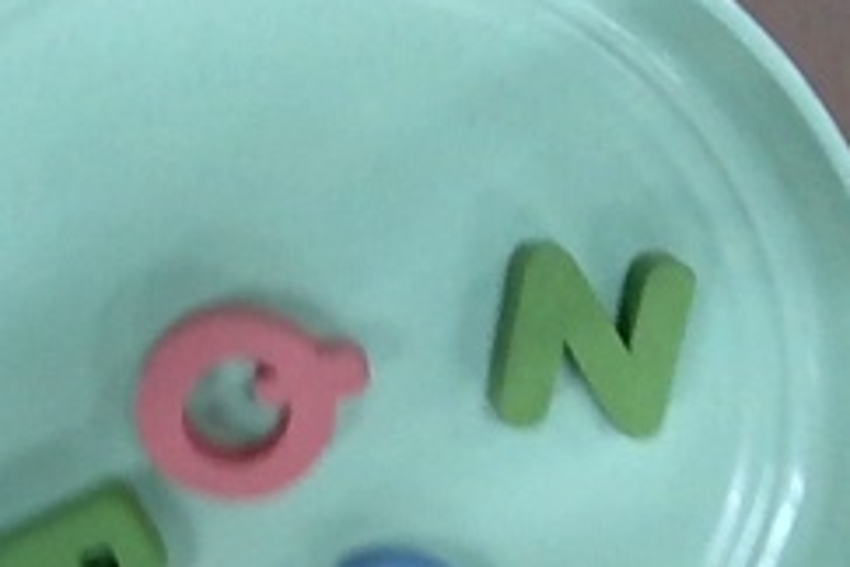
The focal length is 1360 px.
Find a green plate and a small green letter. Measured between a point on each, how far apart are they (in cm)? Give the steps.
Green plate: pixel (302, 75), depth ≈ 21.4 cm
Small green letter: pixel (550, 313), depth ≈ 22.4 cm
Difference in the image plane ≈ 5.5 cm
Depth difference = 22.4 − 21.4 = 1.0 cm
Straight-line distance = √(difference in the image plane² + depth difference²) = √(5.5² + 1.0²) = 5.6 cm
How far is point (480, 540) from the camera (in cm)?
24.1
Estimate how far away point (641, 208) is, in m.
0.22
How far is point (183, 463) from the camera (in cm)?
22.7
